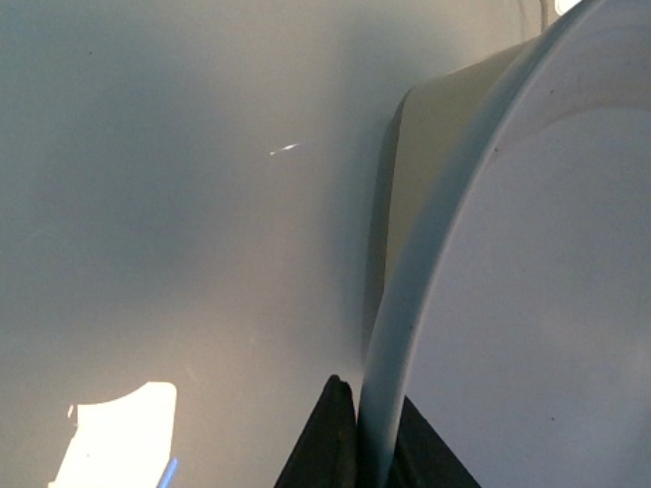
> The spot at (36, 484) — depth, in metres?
~0.292 m
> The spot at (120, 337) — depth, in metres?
~0.327 m
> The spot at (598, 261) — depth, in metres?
~0.152 m
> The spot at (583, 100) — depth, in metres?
~0.138 m
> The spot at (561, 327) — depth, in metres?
~0.146 m
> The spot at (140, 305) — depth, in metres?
~0.336 m
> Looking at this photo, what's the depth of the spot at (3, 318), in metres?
~0.291 m
